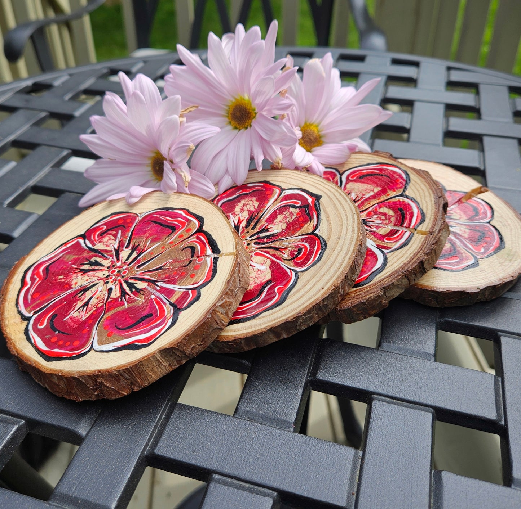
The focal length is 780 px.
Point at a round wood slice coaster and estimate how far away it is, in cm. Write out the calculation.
Location: (290, 253)
Edges: (266, 344), (310, 174)
Span in pixels = √((310 − 266)² + (344 − 174)²) = 176 px
Real span ≈ 7.5 cm
Depth = focal length × real span / span in pixels = 780 × 7.5 / 176 = 33.2 cm
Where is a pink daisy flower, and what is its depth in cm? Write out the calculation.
Location: (235, 102)
Edges: (236, 27), (239, 183)
Span in pixels = √((239 − 236)² + (183 − 27)²) = 156 px
Real span ≈ 7.4 cm
Depth = focal length × real span / span in pixels = 780 × 7.4 / 156 = 37.0 cm
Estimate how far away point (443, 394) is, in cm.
30.8
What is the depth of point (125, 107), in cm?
36.9
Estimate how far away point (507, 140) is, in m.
0.472
